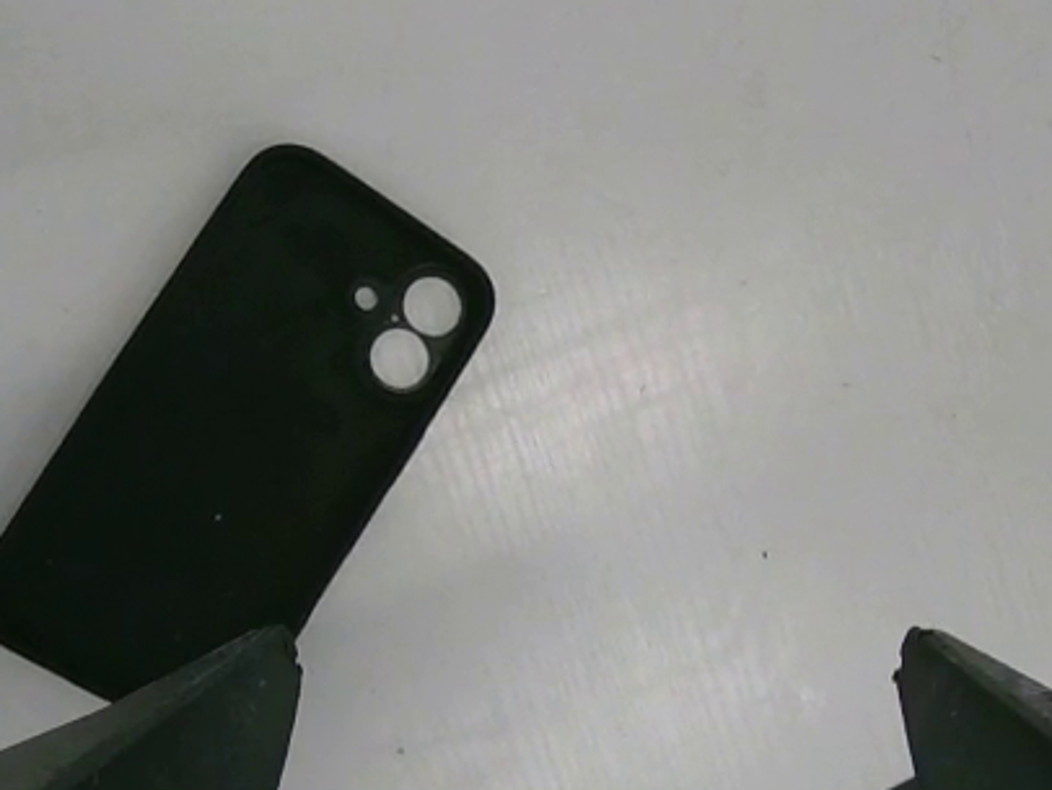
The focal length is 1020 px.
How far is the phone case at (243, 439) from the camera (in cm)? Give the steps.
Real size ≈ 15.1 cm
Opposite edges: (84, 685), (395, 207)
Apparent size = √((395 - 84)² + (685 - 207)²) = 570 px
Distance from the camera = focal length × real size / apparent size = 1020 × 15.1 / 570 = 27.0 cm
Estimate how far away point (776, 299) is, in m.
0.318
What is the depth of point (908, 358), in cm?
33.3
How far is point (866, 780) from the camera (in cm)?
34.1
